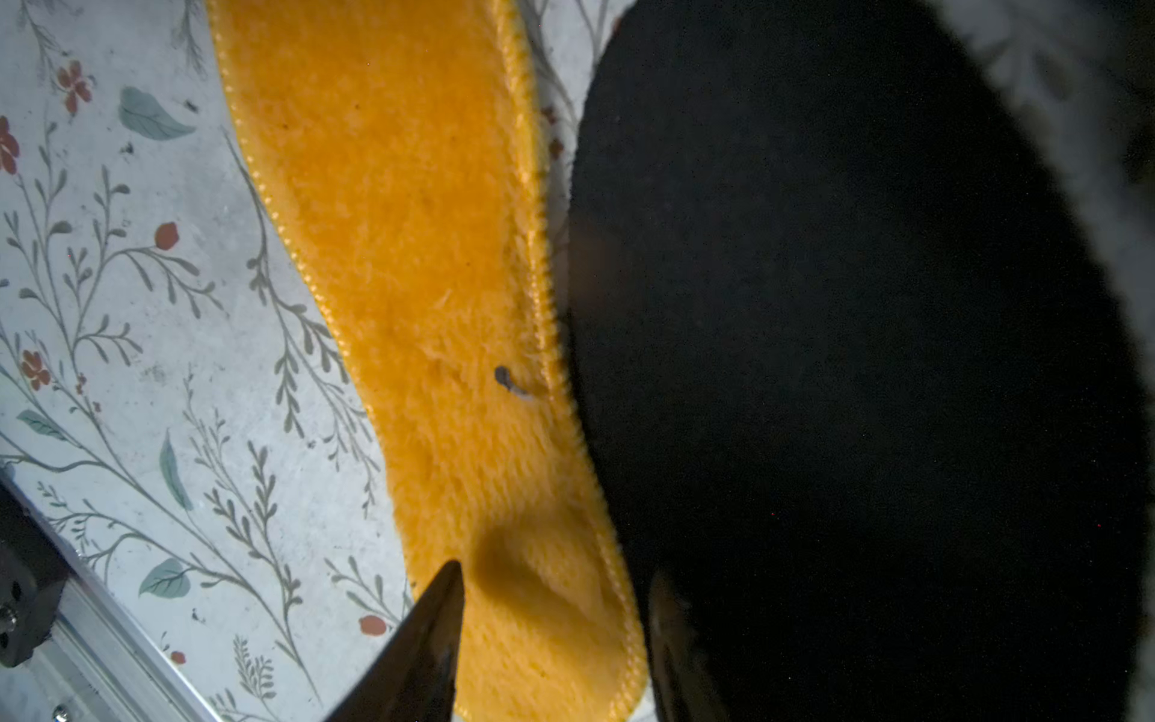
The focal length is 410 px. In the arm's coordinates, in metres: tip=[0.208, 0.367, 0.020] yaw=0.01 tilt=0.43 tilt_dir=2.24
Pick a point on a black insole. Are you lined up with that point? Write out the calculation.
Black insole: at (856, 377)
Where the gripper would land: (566, 574)
Offset right in the image ≈ 0.056 m
Offset up in the image ≈ 0.048 m
Image right, in the arm's axes = (cos(yaw), sin(yaw)) = (cos(0.01), sin(0.01)) = (1.000, 0.010)
Image up, in the arm's axes = (-sin(yaw), cos(yaw)) = (-0.010, 1.000)
Move = offset right · image right + offset up · image up = 0.056 · (1.000, 0.010) + 0.048 · (-0.010, 1.000) = (0.056, 0.049) m
New position = tip + move = (0.208, 0.367) + (0.056, 0.049) = (0.264, 0.416) m
Distance to move = √(0.056² + 0.049²) = 0.074 m
Lined up (within 0.02 m)? 0.074 ≥ 0.02, so no
